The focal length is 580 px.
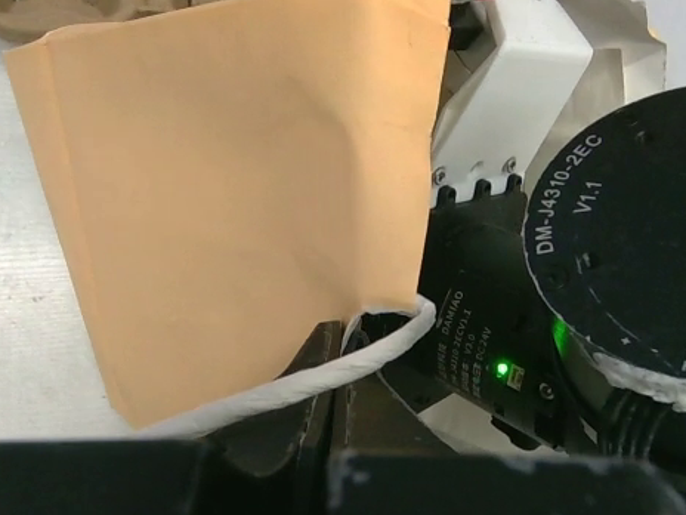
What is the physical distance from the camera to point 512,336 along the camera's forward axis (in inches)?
6.35

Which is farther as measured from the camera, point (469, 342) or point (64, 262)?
point (64, 262)

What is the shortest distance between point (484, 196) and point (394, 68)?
3.26 inches

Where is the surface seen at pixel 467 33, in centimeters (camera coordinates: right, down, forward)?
(3.5, -6.3, 16.4)

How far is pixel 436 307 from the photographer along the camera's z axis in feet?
0.585

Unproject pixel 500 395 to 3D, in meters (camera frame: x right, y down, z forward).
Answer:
(0.046, 0.040, 0.167)

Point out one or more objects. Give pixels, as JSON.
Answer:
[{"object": "white string handle", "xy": [336, 363]}]

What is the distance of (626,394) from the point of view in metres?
0.120

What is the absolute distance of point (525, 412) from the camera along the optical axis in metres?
0.163

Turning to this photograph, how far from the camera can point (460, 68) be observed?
0.167 meters

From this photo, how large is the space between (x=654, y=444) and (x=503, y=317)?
2.01 inches

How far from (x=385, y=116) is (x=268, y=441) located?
7.8 cm

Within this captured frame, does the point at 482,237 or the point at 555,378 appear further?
the point at 482,237

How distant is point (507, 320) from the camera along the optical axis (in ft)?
0.535

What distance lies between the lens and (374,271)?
0.136 m

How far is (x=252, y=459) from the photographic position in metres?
0.069

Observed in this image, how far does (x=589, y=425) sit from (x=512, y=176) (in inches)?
3.69

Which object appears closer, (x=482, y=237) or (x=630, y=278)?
(x=630, y=278)
